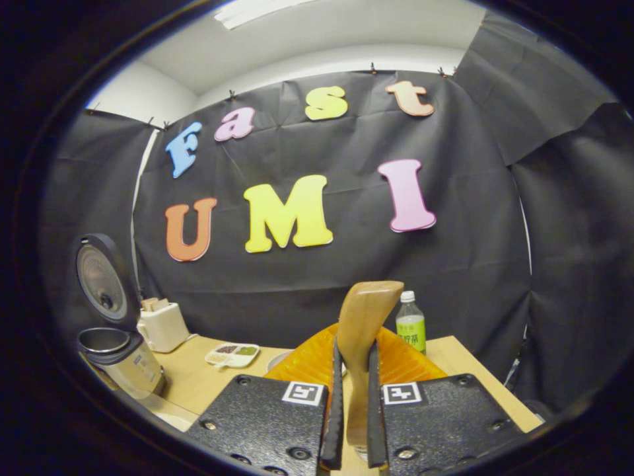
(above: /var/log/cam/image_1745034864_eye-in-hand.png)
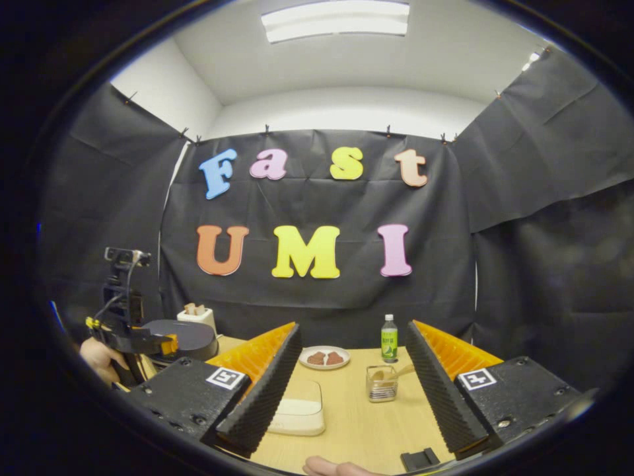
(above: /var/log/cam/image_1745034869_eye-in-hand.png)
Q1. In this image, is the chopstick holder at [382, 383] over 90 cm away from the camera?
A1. No.

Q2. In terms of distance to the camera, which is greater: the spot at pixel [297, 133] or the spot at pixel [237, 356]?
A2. The spot at pixel [297, 133].

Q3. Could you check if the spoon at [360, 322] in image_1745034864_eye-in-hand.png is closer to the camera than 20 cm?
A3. Yes.

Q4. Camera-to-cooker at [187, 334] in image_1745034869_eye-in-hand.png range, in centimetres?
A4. 45.6 cm.

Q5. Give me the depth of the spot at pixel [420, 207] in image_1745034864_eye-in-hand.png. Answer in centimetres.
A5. 66.7 cm.

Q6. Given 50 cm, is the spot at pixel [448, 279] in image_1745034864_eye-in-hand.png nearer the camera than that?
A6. No.

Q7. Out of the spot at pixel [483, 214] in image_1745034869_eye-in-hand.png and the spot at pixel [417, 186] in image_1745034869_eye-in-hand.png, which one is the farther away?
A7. The spot at pixel [417, 186] in image_1745034869_eye-in-hand.png.

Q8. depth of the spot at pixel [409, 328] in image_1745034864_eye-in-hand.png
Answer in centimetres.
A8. 35.2 cm.

